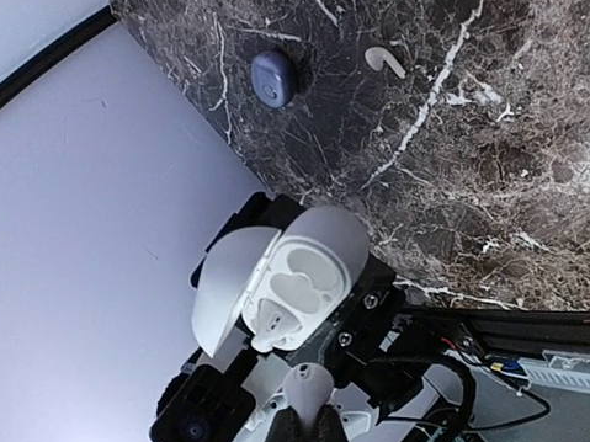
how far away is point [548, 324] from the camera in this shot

~33.2 cm.

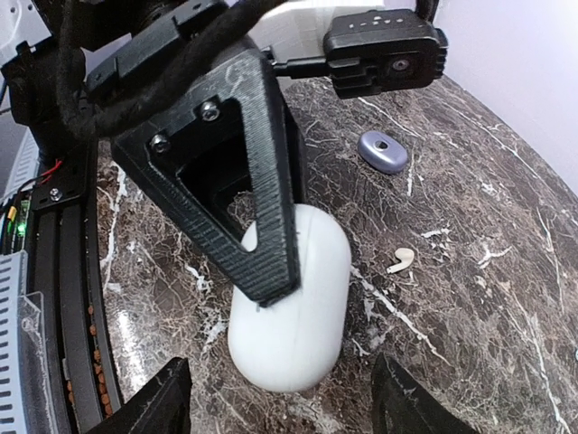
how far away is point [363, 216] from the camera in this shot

~29.9 cm.

